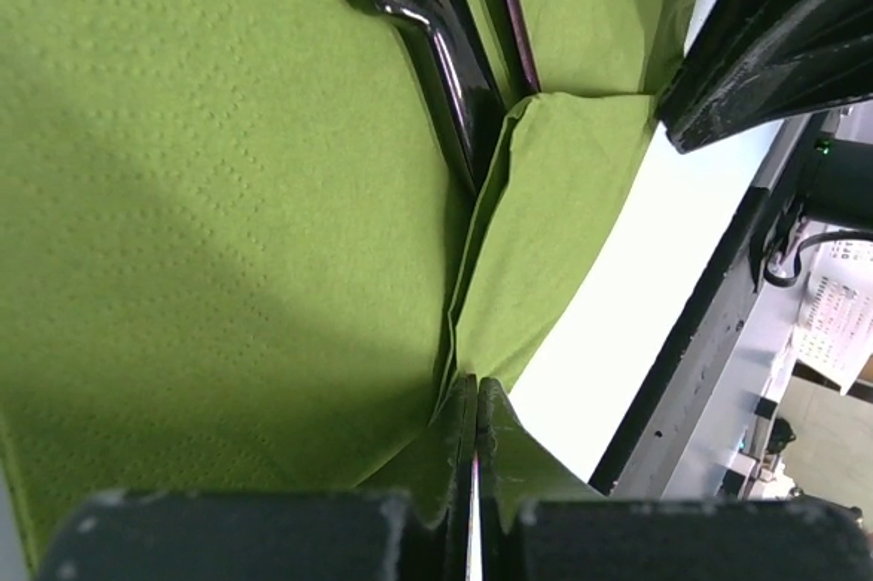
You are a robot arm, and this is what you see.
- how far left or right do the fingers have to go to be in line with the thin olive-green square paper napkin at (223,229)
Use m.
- Close to 0.04 m left.
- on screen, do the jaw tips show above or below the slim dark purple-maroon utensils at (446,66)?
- The jaw tips appear below the slim dark purple-maroon utensils at (446,66) in the image.
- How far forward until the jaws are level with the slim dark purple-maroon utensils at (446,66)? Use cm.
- Close to 2 cm.
